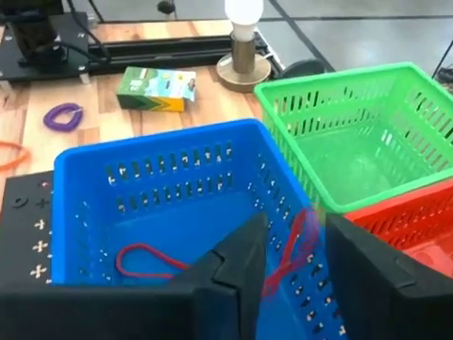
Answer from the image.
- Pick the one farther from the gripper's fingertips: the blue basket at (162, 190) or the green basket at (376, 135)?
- the green basket
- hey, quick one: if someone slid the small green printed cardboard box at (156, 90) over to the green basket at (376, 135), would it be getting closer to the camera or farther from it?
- closer
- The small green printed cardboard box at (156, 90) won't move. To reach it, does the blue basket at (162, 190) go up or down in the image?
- up
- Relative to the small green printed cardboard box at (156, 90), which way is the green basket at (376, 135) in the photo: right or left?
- right
